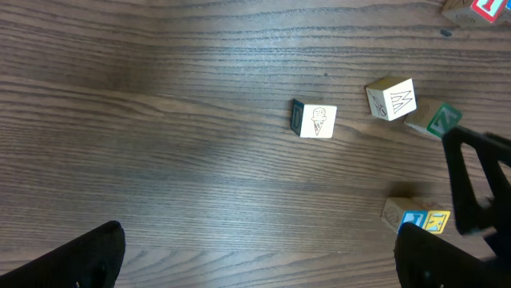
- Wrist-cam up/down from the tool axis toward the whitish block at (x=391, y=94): up
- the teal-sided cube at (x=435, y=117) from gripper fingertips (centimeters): 23.6
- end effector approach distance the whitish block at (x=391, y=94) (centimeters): 15.6
